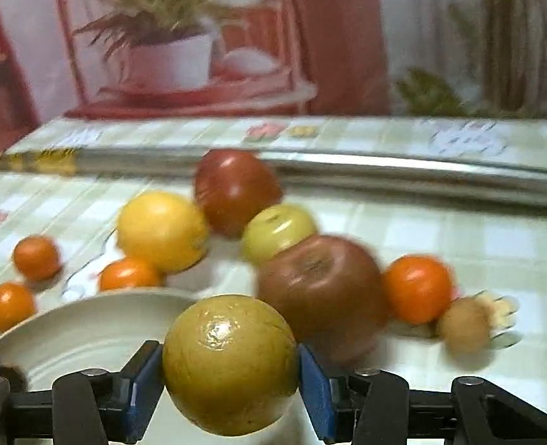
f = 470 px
Please tell me the depth of pixel x=318, y=211 as seen from the camera. about 13.6 in
Please tell me the depth of pixel x=303, y=233 as seen from the camera. about 10.5 in
Please tell me the depth of pixel x=502, y=135 as seen from the camera. about 16.1 in
Please tell me the depth of pixel x=370, y=241 as seen from the camera. about 12.2 in
